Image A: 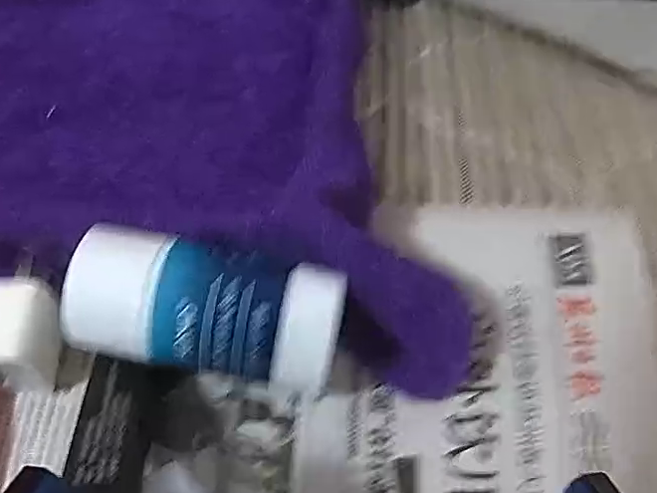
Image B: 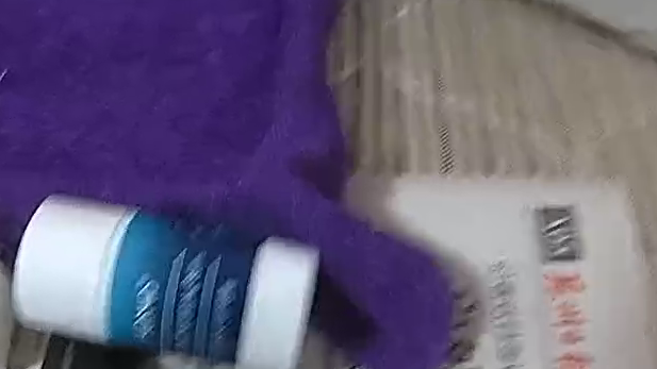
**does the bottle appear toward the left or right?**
left

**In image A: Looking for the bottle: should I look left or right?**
left

